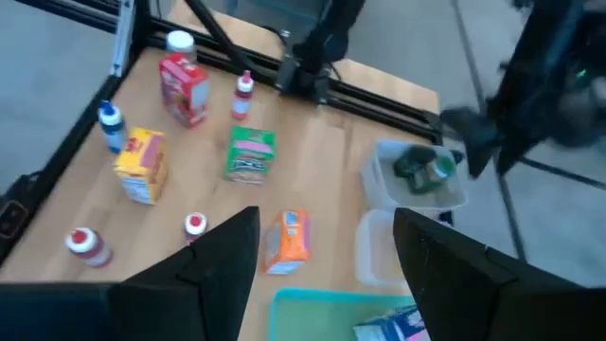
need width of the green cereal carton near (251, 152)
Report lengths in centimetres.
7.2cm
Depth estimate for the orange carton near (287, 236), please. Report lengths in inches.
16.6in
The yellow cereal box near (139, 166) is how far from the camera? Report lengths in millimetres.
408mm
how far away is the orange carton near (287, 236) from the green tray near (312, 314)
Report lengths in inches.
6.7in
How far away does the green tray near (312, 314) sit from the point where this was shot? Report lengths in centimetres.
50.1cm
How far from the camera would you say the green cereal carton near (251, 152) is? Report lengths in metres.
0.481m
